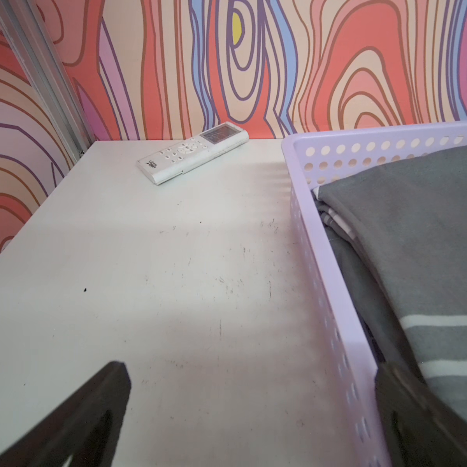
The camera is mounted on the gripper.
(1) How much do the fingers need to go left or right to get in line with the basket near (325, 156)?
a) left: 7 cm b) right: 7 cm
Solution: b) right: 7 cm
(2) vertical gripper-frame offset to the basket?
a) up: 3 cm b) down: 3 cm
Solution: a) up: 3 cm
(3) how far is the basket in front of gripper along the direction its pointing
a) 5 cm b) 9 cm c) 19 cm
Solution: c) 19 cm
